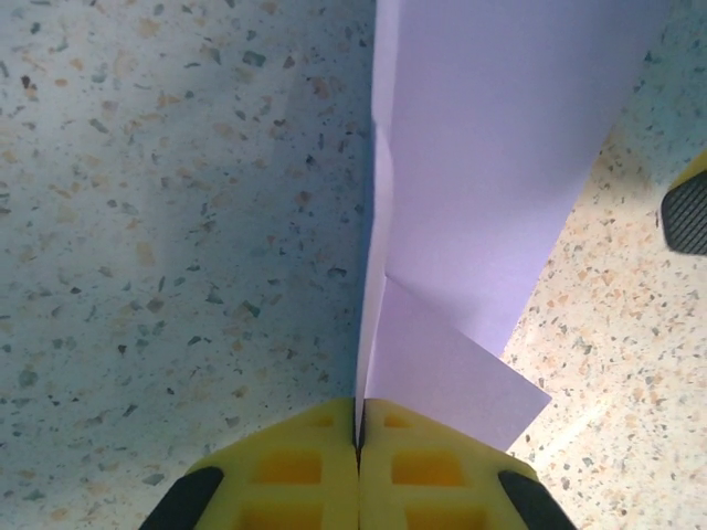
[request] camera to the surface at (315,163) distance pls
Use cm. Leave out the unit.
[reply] 10.1
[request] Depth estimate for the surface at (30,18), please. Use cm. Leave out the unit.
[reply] 8.3
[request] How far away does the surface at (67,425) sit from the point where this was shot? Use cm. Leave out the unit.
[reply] 9.2
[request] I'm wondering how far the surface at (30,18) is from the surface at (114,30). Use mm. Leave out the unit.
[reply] 15
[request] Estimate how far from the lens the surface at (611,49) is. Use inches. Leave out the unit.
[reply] 4.7
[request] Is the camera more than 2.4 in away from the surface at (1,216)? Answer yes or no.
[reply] yes
